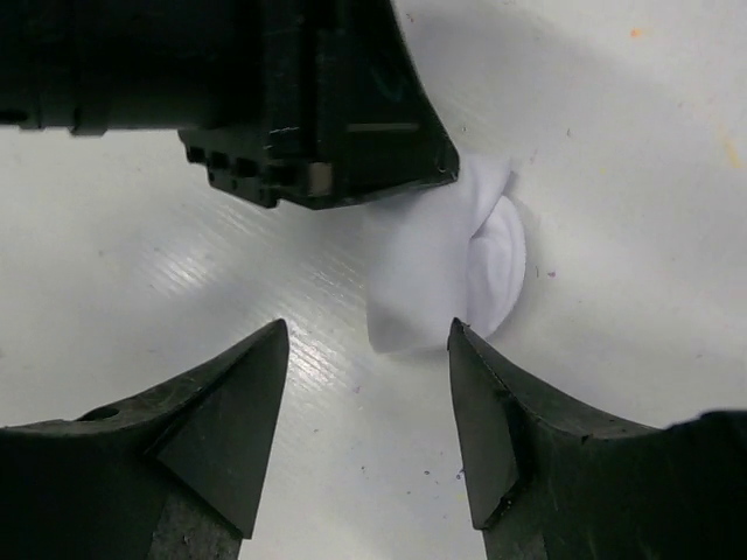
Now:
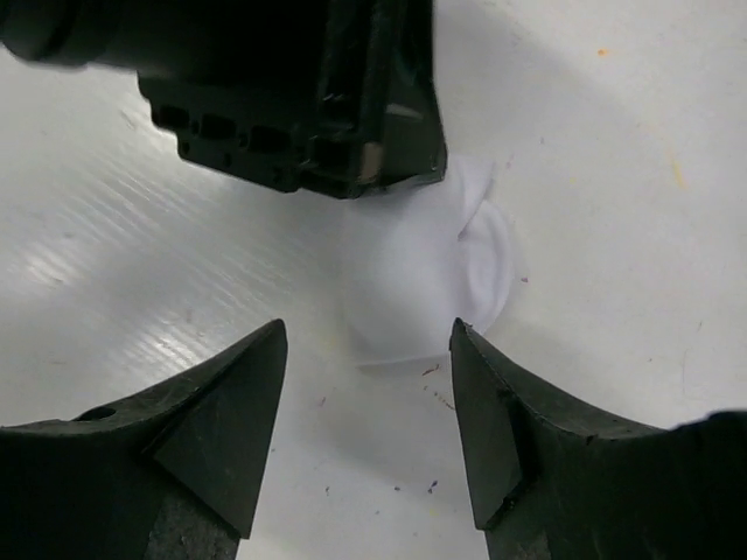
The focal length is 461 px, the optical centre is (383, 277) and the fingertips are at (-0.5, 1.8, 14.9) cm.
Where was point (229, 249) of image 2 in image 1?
[277, 255]
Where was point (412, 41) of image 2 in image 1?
[390, 62]
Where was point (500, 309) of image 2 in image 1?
[511, 306]
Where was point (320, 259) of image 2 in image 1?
[352, 260]
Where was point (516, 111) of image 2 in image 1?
[538, 106]
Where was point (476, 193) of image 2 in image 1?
[492, 191]
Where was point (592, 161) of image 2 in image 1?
[625, 148]
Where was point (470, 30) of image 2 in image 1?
[487, 32]
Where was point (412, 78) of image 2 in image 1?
[399, 94]
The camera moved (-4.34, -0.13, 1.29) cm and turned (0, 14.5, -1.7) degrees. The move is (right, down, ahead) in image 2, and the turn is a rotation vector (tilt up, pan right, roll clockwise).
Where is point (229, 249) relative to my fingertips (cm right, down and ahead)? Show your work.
In image 1: (277, 255)
Lens distortion: small
With the camera's turn undone = (277, 255) rotated by (0, -14.5, 1.7) degrees = (144, 248)
Disparity in x = 144 − 229 = -85 px
Pixels from centre = 144 − 383 = -239 px
Depth = (focal length × move right − pixels from centre × move ahead) / disparity = (461 × (-4.34) − (-239) × 1.29) / (-85) = (-2000.74 − (-308.31)) / (-85) = -1692.43 / (-85) = 19.9 cm
Right of the camera = (x − centre x) × depth / focal length = (229 − 383) × 19.9 / 461 = -6.6 cm
Down from the camera = (y − centre y) × depth / focal length = (249 − 277) × 19.9 / 461 = -1.2 cm
From the fingertips = (right, down, depth) − fingertips = (-6.6, -1.2, 19.9) − (-0.5, 1.8, 14.9) = (-6.1, -3.0, 5.0) cm
If I closed now, would that point be between the fingertips? no
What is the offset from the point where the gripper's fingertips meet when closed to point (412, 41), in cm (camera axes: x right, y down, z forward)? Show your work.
In image 1: (390, 62)
Lens distortion: small
With the camera's turn undone = (390, 62) rotated by (0, -14.5, 1.7) degrees = (278, 55)
Disparity in x = 278 − 412 = -134 px
Pixels from centre = 278 − 383 = -105 px
Depth = (focal length × move right − pixels from centre × move ahead) / disparity = (461 × (-4.34) − (-105) × 1.29) / (-134) = (-2000.74 − (-135.45)) / (-134) = -1865.29 / (-134) = 13.9 cm
Right of the camera = (x − centre x) × depth / focal length = (412 − 383) × 13.9 / 461 = 0.9 cm
Down from the camera = (y − centre y) × depth / focal length = (41 − 277) × 13.9 / 461 = -7.1 cm
From the fingertips = (right, down, depth) − fingertips = (0.9, -7.1, 13.9) − (-0.5, 1.8, 14.9) = (1.4, -8.9, -1.0) cm
If I closed now, would that point be between the fingertips? no
